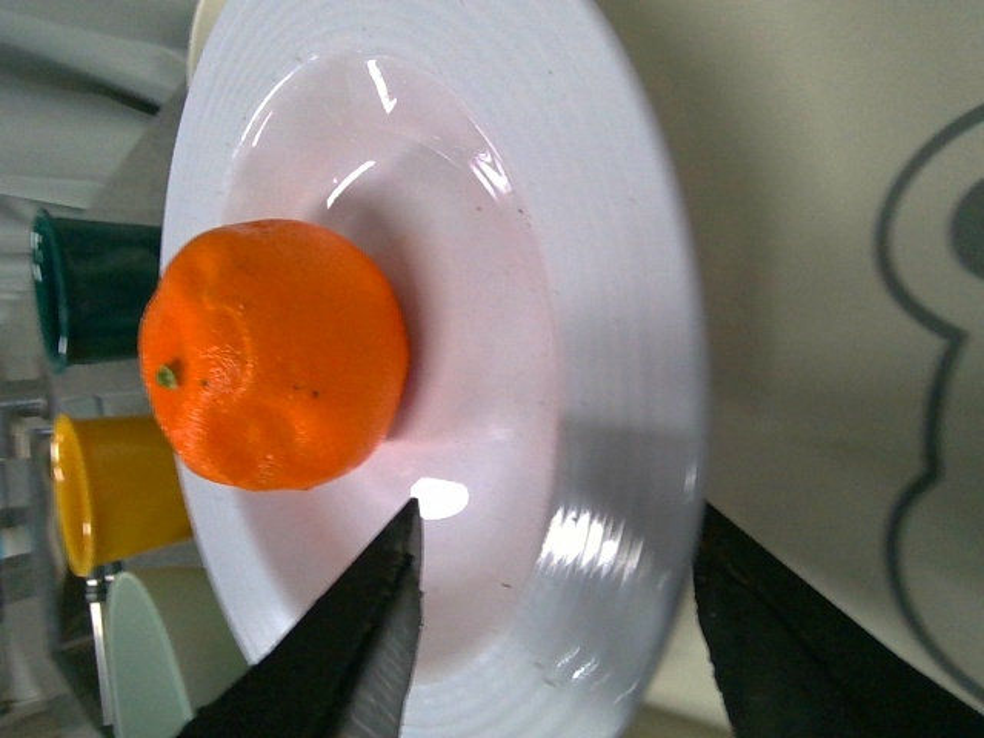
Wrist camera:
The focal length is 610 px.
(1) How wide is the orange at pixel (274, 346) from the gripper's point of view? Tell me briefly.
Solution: The orange at pixel (274, 346) is approximately 70 millimetres in width.
